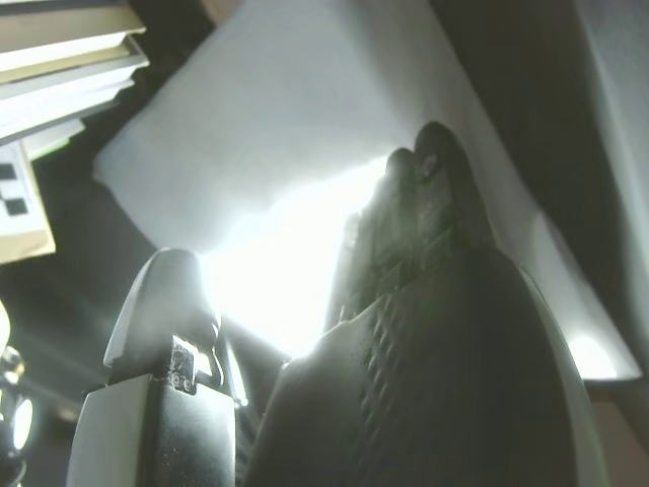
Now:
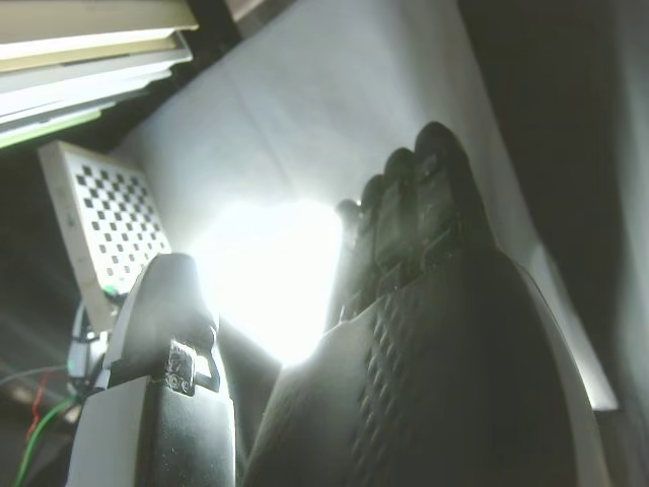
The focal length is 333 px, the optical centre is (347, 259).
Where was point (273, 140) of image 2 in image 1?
[247, 138]
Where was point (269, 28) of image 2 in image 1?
[226, 26]
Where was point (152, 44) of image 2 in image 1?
[104, 53]
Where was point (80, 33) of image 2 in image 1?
[18, 49]
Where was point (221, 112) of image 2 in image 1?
[195, 116]
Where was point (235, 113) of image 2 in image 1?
[208, 115]
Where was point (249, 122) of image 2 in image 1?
[223, 122]
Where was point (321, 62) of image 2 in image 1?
[282, 52]
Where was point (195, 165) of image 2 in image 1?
[178, 173]
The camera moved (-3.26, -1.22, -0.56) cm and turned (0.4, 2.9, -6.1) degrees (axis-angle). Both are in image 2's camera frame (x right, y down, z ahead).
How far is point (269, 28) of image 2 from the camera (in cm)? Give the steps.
Match in image 1: (226, 26)
Lens distortion: small
Without the rotation = (226, 26) rotated by (-0.4, -2.9, 6.1) degrees = (233, 13)
Disparity in x = 233 - 269 = -36 px
Pixels from centre = 233 - 347 = -114 px
Depth = (focal length · move right - pixels from centre · move ahead) / disparity = (333 · (-3.26) - (-114) · (-0.56)) / (-36) = (-1085.58 - 63.84) / (-36) = -1149.42 / (-36) = 31.9 cm
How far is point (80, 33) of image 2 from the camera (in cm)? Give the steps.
Match in image 1: (18, 49)
Lens distortion: too large to triangulate
Depth by eye ≈ 16.7 cm
